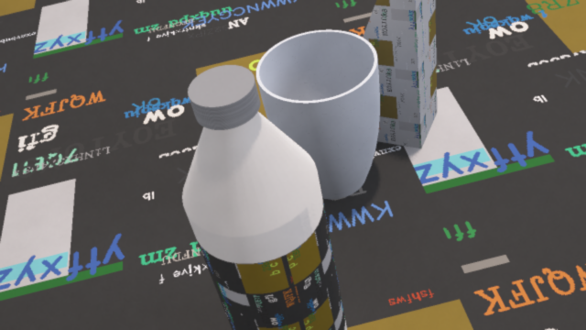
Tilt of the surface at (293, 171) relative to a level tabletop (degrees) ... 62°
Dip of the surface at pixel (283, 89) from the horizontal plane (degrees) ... 86°
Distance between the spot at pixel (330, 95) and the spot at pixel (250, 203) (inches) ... 9.2 in
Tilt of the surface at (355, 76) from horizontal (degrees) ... 86°
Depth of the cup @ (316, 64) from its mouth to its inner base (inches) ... 4.1 in
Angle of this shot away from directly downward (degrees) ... 47°
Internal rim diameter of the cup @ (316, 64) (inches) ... 3.1 in
